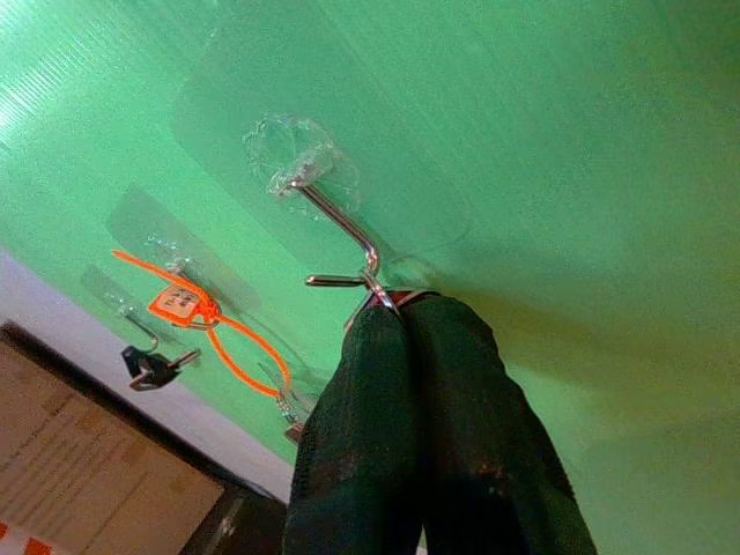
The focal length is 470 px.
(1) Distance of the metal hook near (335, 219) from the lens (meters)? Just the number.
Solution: 0.097
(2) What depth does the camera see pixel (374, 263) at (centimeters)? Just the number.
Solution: 10.3
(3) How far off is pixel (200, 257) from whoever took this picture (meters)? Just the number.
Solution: 0.151
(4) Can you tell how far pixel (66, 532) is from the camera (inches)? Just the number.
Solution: 23.9
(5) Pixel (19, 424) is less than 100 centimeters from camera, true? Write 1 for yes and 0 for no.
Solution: 1
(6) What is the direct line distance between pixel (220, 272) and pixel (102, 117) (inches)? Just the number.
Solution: 2.2
